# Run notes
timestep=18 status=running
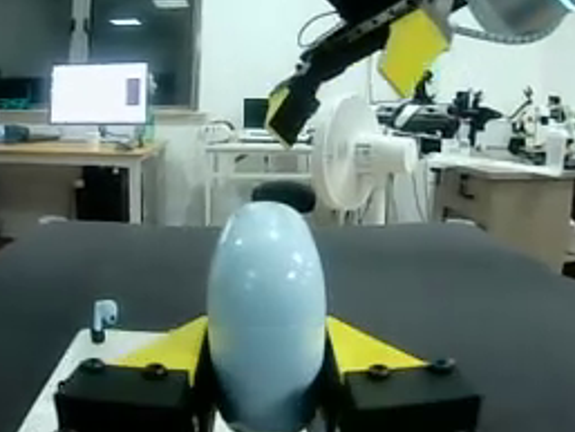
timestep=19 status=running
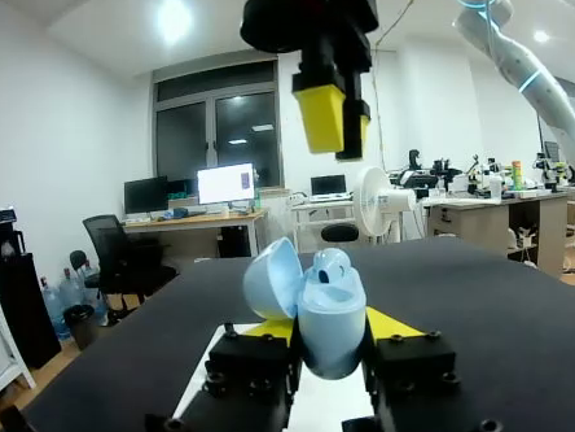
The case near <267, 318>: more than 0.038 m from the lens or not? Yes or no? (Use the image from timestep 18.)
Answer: Yes.
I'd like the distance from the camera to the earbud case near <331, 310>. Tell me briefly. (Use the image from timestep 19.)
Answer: Roughly 0.09 m.
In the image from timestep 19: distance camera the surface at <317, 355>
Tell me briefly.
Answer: Roughly 0.09 m from the viewpoint.
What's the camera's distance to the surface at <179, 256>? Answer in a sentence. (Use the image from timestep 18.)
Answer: It's roughly 0.56 m from the lens.
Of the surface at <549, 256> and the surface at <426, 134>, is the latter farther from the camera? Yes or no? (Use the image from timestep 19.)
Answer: Yes.
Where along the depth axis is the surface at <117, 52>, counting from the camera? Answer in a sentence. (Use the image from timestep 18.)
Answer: The depth is 2.59 m.
